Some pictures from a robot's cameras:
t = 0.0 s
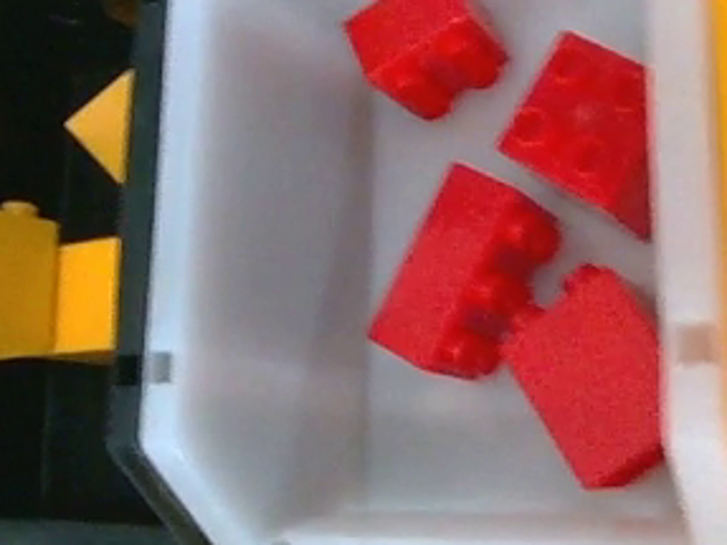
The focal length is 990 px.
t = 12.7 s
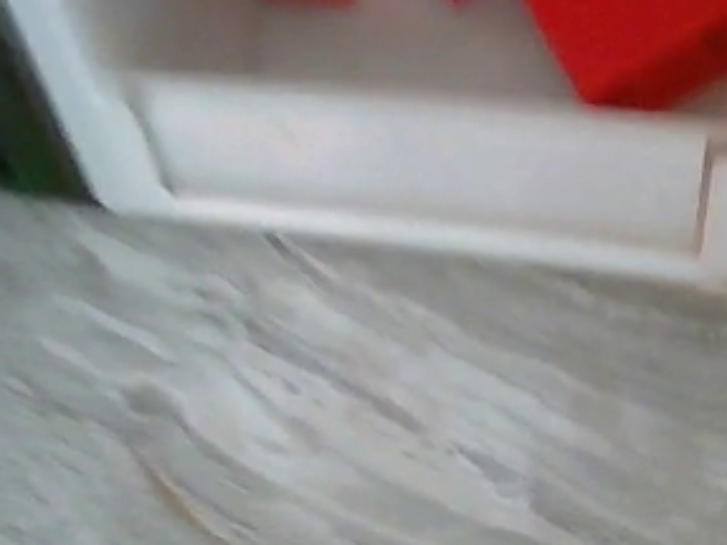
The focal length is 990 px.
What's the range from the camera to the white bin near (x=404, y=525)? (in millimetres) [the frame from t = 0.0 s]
About 232 millimeters.

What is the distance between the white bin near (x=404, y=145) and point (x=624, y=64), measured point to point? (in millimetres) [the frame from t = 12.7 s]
About 36 millimeters.

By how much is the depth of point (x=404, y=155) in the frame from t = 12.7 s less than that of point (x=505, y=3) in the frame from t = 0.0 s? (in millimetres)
118 millimeters.

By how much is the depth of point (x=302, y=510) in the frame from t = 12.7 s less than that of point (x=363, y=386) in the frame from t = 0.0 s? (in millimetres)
76 millimeters.

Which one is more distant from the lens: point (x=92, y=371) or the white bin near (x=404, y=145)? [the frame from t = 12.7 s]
Point (x=92, y=371).

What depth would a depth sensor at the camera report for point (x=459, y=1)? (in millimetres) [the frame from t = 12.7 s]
About 193 millimeters.

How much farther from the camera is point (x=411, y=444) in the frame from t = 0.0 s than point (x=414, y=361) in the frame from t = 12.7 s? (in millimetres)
73 millimeters.

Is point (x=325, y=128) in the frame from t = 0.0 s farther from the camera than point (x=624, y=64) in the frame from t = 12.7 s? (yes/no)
Yes.

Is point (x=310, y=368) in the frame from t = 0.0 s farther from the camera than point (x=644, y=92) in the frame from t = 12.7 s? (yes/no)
Yes.

